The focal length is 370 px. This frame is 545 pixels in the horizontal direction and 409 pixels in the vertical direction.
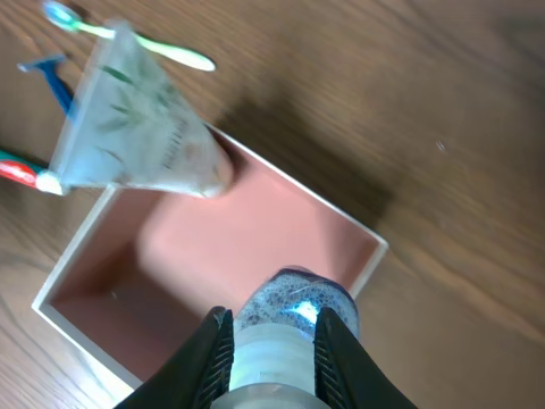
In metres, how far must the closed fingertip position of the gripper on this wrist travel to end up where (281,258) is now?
0.26

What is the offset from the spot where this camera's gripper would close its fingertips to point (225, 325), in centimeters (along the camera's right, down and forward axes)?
(-1.0, -0.7, -1.1)

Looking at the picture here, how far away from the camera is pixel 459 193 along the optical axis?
1.110 ft

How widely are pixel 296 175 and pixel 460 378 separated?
0.23 m

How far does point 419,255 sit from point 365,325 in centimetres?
8.2

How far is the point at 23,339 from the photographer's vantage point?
37.1 cm

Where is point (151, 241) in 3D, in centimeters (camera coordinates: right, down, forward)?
(-12.0, 3.7, 36.4)

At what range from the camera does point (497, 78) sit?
34.2 cm

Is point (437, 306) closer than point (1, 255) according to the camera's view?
Yes

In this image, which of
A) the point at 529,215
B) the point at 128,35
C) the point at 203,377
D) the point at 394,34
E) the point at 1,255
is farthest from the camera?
the point at 1,255

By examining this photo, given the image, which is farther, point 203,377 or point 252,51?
point 252,51

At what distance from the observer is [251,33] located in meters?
0.37

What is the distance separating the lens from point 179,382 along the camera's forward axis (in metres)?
0.06

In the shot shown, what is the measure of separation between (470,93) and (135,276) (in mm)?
366

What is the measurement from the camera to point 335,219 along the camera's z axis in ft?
1.14

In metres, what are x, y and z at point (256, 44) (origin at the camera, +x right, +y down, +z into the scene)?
(-0.016, -0.160, 0.368)

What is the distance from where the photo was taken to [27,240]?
378 millimetres

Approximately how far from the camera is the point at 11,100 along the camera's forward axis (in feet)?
1.28

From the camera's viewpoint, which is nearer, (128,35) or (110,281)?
(128,35)

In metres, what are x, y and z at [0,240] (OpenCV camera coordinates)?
(-0.285, 0.038, 0.381)

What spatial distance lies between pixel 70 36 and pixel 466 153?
1.381ft

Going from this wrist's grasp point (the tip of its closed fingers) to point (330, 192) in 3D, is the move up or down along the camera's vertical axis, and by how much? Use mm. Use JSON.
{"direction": "up", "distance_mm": 46}

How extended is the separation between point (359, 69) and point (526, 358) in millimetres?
301

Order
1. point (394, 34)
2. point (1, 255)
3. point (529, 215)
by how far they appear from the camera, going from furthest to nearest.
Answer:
point (1, 255) → point (394, 34) → point (529, 215)

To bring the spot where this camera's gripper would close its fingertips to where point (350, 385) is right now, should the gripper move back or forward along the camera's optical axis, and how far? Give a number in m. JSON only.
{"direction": "back", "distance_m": 0.035}

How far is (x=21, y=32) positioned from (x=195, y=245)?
30.8 centimetres

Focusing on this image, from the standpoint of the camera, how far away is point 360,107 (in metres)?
0.35
